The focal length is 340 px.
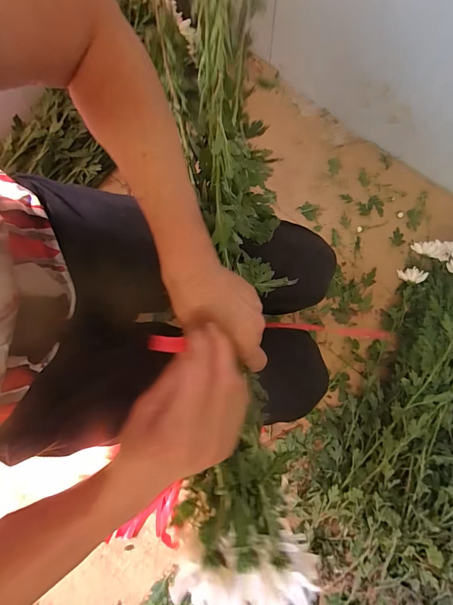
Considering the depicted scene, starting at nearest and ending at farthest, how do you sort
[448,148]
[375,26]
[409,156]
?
[375,26]
[448,148]
[409,156]

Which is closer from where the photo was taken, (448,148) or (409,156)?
(448,148)

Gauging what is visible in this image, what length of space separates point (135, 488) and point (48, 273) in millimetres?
243

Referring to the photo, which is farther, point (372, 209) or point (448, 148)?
point (372, 209)

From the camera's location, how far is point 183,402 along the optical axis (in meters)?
0.240

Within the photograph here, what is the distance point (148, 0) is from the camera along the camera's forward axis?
686 mm

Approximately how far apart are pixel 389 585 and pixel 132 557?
51.2 cm

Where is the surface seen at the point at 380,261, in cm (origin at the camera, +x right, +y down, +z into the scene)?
(37.0, -10.1, 78.1)

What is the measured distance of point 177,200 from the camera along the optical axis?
0.896 feet

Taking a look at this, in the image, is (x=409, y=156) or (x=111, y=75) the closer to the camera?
(x=111, y=75)

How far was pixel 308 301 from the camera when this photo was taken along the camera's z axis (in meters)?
0.421

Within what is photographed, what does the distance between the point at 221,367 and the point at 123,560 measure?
0.734 m

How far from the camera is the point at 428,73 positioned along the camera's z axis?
1.886 ft

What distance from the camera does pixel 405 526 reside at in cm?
64.1

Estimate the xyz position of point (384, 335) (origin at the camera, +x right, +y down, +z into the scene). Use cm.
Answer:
(36.3, 7.1, 75.8)

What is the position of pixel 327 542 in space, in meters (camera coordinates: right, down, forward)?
(0.212, 0.490, 0.725)

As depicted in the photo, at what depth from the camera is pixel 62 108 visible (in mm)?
714

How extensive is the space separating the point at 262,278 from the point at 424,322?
1.652 ft

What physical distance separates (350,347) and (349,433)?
18.0cm

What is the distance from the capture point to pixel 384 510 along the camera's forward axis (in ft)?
2.113

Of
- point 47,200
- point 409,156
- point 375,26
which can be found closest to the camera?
point 47,200

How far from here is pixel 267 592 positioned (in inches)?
11.48

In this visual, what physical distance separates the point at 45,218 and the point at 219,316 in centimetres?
24.0
